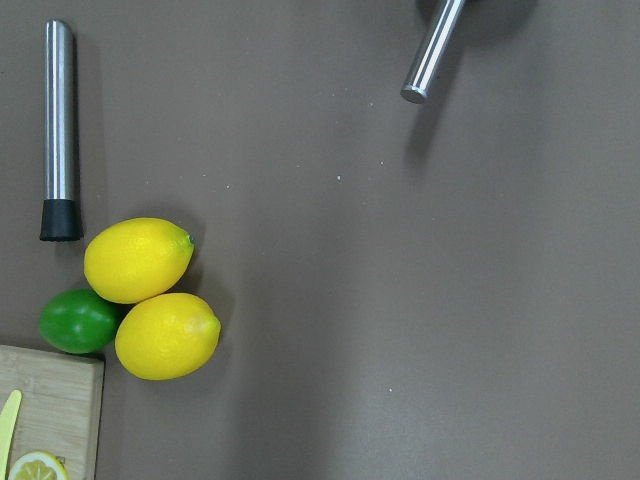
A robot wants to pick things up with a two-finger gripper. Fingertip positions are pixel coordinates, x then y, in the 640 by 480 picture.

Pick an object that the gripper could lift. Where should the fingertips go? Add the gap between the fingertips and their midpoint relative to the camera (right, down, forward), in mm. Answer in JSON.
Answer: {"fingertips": [[36, 138], [98, 120]], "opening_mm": 68, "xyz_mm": [-237, -102, 430]}

